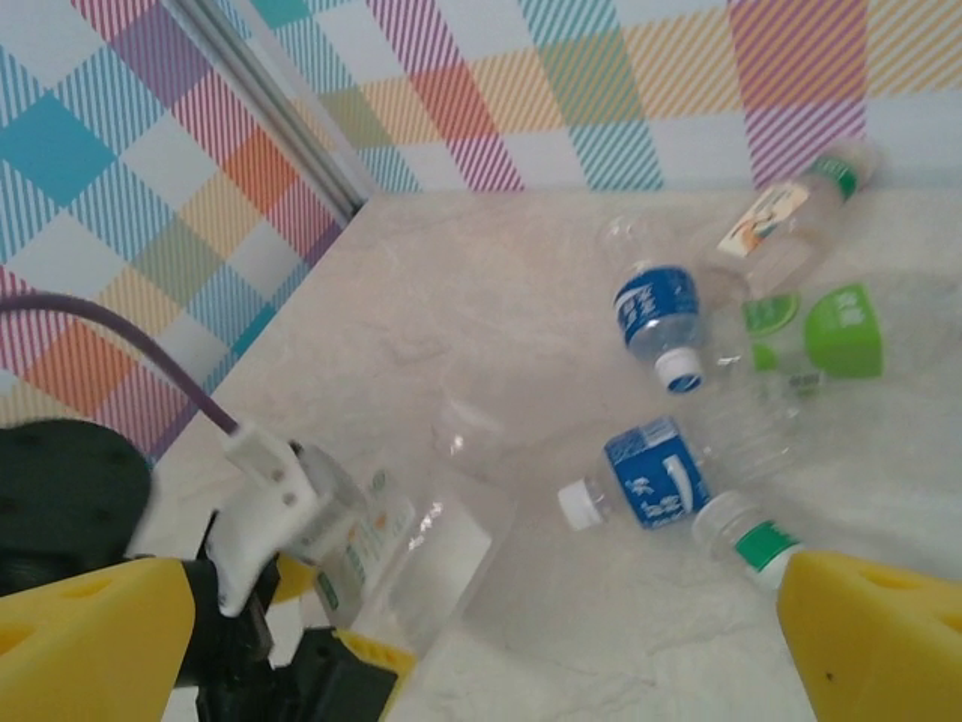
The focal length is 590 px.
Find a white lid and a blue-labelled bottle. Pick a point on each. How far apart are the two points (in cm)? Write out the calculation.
White lid: at (680, 364), depth ≈ 41.9 cm
Blue-labelled bottle: at (656, 294), depth ≈ 43.7 cm
Offset in the image plane ≈ 5.4 cm
Depth offset = 43.7 - 41.9 = 1.8 cm
Straight-line distance = √(offset in the image plane² + depth offset²) = √(5.4² + 1.8²) = 5.7 cm
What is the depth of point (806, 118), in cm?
47.1
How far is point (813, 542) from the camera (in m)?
0.348
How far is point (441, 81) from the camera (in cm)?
63.8
